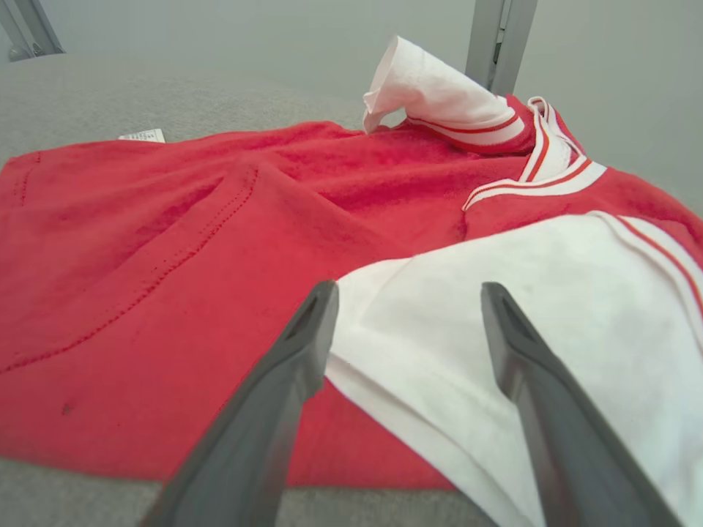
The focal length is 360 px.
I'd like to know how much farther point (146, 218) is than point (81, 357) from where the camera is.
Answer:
5.6 cm
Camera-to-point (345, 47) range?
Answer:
57.3 cm
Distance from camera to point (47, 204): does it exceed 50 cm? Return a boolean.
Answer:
false
